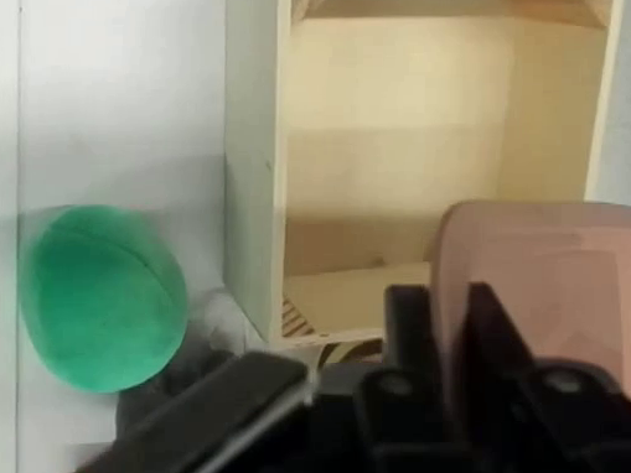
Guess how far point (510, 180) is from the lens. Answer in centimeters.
40.9 centimeters or so.

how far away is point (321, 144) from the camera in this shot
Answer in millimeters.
That's 380 millimeters.

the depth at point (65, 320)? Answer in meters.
I'd say 0.309 meters.

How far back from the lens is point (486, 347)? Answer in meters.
It's 0.145 meters away.

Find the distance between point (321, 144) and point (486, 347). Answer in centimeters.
Around 24.3 centimeters.

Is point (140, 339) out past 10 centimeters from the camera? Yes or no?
yes

